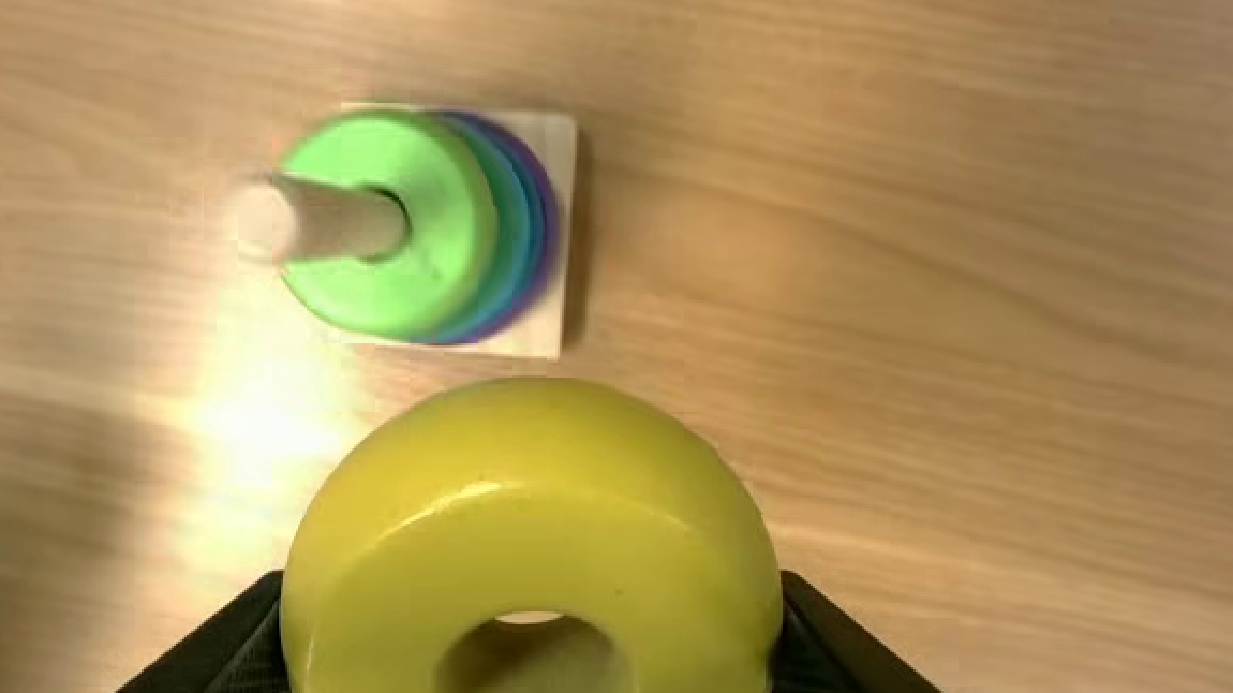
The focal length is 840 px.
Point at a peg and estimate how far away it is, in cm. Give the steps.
Position in the image: (344, 222)
Edges: (316, 182), (324, 257)
Size in the image = √((324 − 316)² + (257 − 182)²) = 75 px
Real size ≈ 1.2 cm
Distance = focal length × real size ÷ size in the image = 840 × 1.2 ÷ 75 = 13.4 cm
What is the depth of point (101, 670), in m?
0.336
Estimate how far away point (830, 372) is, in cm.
30.6
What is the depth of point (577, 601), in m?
0.073
